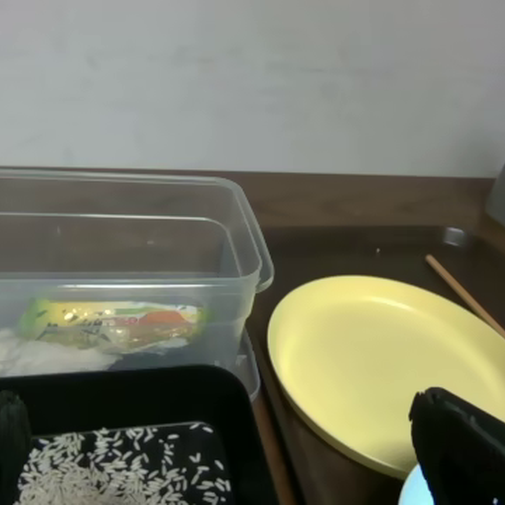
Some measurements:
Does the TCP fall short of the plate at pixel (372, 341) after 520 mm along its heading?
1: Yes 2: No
2: No
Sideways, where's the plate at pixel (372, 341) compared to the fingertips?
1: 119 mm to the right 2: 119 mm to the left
1: 119 mm to the right
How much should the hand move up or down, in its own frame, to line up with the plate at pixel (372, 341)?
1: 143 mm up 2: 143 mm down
2: 143 mm down
